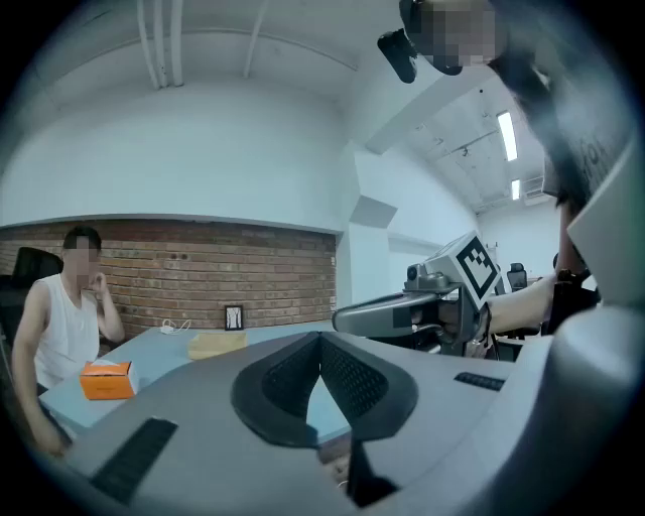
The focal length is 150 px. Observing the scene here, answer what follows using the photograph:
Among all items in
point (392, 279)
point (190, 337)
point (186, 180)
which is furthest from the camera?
point (392, 279)

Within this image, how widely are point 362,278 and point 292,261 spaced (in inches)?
20.15

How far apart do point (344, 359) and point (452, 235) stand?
10.155ft

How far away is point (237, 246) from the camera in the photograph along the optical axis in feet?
3.01

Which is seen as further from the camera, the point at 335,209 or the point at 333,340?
the point at 335,209

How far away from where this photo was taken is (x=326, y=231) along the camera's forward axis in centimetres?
110.6

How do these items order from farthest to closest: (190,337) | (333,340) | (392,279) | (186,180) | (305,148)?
(392,279)
(305,148)
(186,180)
(190,337)
(333,340)

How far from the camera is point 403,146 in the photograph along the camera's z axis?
6.265 ft

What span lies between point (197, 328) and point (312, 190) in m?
1.20

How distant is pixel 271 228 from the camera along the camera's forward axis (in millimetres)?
1033

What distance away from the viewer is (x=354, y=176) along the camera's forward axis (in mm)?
1021

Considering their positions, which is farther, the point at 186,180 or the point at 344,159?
the point at 344,159

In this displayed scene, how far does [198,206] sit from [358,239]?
107.0 cm

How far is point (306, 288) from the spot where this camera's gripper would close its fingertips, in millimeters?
996

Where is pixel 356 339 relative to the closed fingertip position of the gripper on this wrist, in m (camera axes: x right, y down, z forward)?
(0.016, 0.002, -0.015)

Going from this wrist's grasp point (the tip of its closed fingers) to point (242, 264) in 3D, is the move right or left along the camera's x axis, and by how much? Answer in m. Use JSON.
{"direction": "left", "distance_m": 0.508}

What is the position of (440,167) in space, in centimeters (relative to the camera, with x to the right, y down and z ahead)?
(233.7, -173.3, 224.6)

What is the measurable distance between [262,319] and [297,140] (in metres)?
1.40

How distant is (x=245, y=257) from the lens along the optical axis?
3.054 ft

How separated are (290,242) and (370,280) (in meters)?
0.65

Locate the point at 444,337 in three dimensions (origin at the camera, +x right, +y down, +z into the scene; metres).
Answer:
(0.127, 0.082, 0.119)

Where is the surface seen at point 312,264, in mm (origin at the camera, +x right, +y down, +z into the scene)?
(-56, 57, 1134)

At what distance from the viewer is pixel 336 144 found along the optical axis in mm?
1255

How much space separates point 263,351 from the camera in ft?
0.24

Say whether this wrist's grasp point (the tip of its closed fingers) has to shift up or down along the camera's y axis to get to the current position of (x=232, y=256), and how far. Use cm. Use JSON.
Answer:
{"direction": "up", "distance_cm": 5.6}

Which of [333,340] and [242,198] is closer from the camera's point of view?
[333,340]

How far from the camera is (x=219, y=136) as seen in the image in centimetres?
79.8
